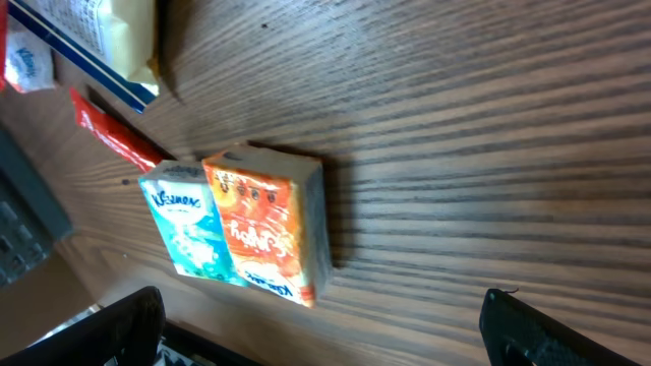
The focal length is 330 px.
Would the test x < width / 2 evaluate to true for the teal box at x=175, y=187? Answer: yes
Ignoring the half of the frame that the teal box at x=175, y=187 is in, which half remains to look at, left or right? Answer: right
